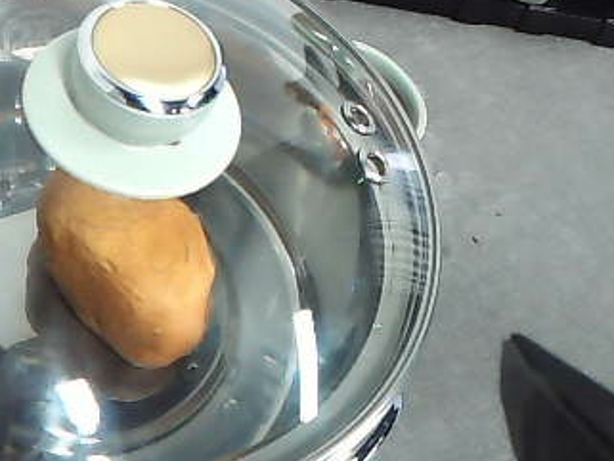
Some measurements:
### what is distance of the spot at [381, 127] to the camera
It's 35.5 cm away.

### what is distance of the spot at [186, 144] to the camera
It's 27.0 cm away.

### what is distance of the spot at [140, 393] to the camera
It's 37.5 cm away.

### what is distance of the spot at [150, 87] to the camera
It's 24.9 cm away.

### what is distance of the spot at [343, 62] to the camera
It's 36.7 cm away.

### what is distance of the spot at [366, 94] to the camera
It's 36.2 cm away.

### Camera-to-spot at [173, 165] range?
Looks like 26.8 cm.

